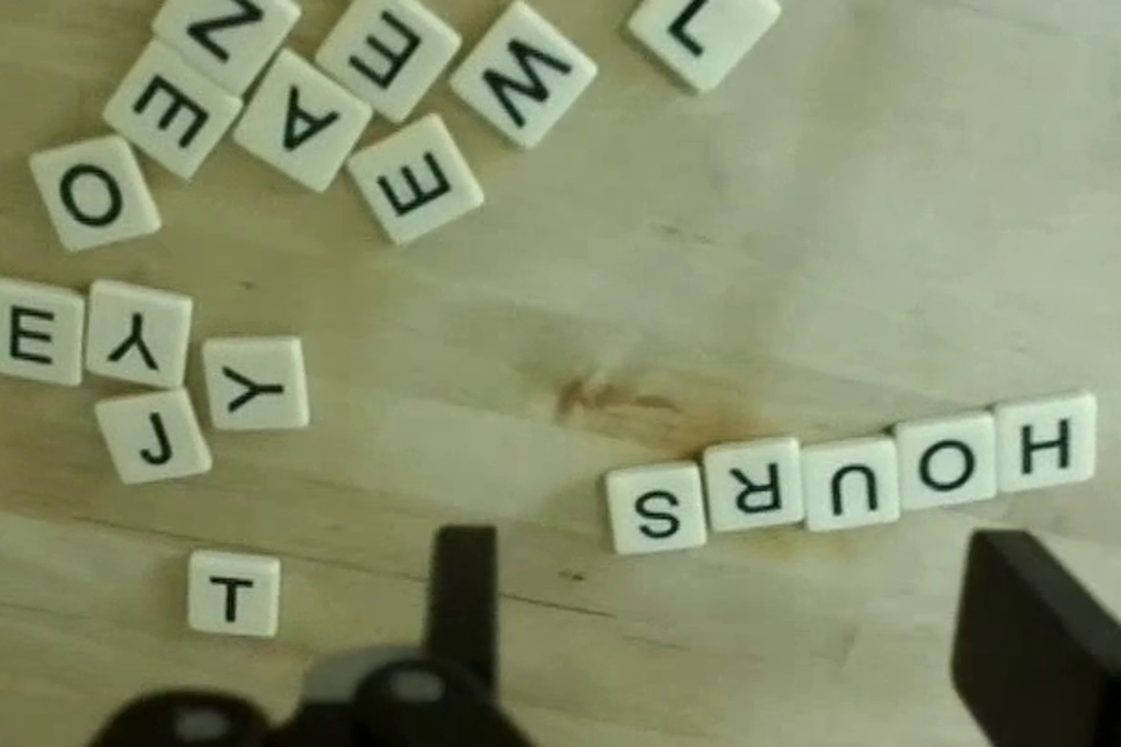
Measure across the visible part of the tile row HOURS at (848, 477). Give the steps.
True span ≈ 9.4 cm
Edges: (608, 512), (1096, 441)
Span in the image = sqrt((1096 - 608)^2 + (512 - 441)^2) = 493 px
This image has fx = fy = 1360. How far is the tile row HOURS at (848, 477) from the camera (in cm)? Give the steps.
Distance = focal length * true span / span in the image = 1360 * 9.4 / 493 = 25.9 cm
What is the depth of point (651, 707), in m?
0.299
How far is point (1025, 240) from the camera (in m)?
0.245
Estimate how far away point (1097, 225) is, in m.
0.243
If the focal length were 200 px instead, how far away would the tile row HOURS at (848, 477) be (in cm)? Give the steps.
Distance = focal length * true span / span in the image = 200 * 9.4 / 493 = 3.8 cm
